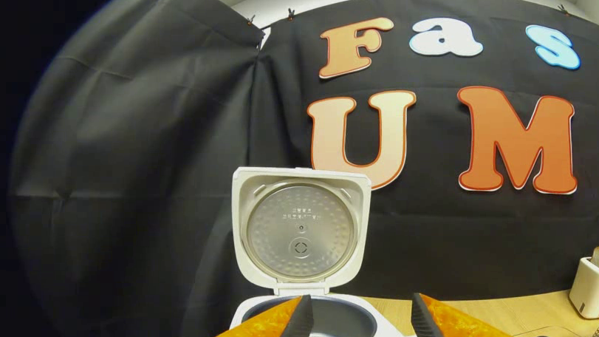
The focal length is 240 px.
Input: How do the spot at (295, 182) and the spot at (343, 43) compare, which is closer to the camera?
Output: The spot at (295, 182)
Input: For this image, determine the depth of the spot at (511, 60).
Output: Approximately 414 mm
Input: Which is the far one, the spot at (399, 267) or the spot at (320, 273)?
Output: The spot at (399, 267)
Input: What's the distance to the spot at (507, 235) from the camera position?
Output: Approximately 414 mm
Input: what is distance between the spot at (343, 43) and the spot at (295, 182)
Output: Approximately 682 mm
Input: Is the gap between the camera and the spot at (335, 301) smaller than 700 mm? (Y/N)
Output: Y
